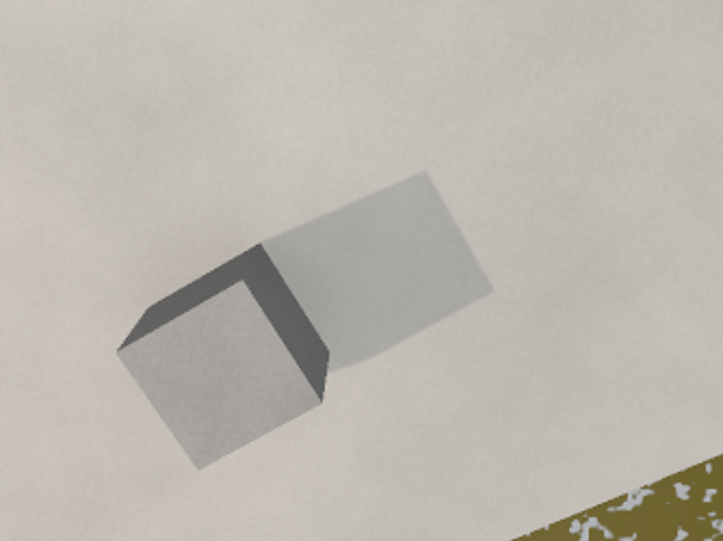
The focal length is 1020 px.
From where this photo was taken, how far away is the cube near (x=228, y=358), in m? 0.163
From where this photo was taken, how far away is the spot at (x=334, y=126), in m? 0.177
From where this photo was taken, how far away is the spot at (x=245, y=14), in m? 0.172
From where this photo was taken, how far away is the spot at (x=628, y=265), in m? 0.182
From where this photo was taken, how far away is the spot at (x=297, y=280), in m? 0.184
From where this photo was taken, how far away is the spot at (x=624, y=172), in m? 0.178
